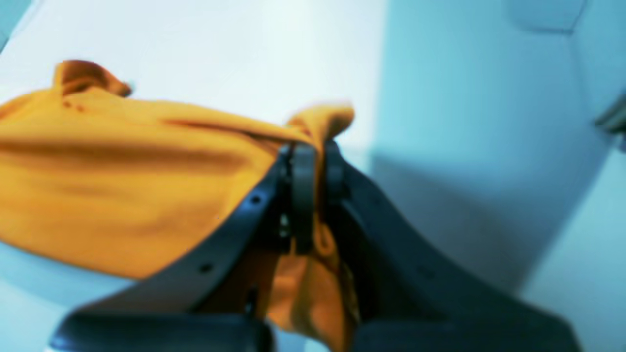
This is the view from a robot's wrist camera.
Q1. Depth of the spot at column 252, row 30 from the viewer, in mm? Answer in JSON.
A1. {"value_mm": 318}

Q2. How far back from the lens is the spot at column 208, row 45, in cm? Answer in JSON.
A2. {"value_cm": 32}

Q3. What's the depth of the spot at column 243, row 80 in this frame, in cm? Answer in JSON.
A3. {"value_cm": 30}

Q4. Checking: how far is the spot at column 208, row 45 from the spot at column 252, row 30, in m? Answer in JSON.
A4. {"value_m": 0.06}

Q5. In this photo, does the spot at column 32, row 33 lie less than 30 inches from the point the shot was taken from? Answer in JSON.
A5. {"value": true}

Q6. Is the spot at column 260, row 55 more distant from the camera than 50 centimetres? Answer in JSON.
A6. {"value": false}

